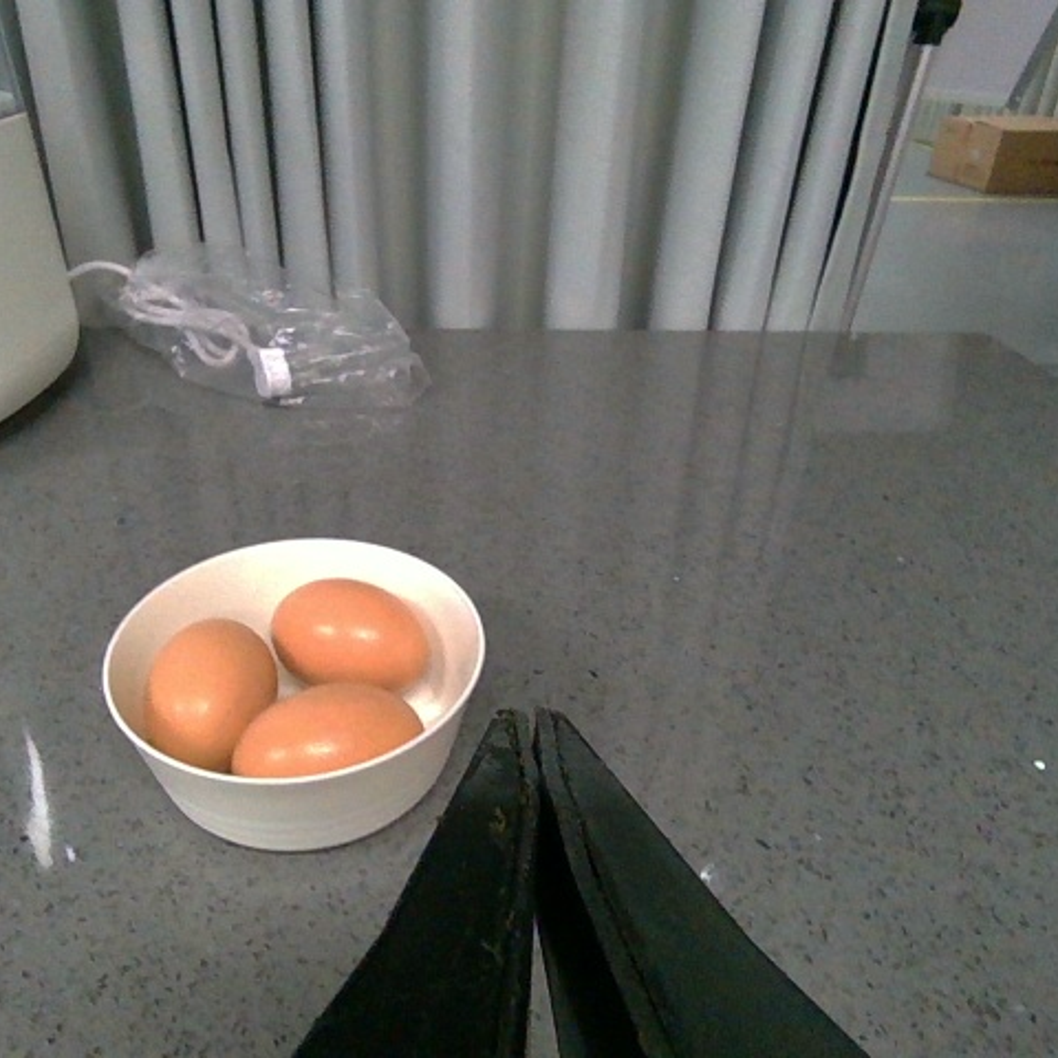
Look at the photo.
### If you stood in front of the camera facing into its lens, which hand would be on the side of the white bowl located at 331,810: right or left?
Right

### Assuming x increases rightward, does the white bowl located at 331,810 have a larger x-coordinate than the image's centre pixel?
No

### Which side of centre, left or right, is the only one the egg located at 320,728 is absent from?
Right

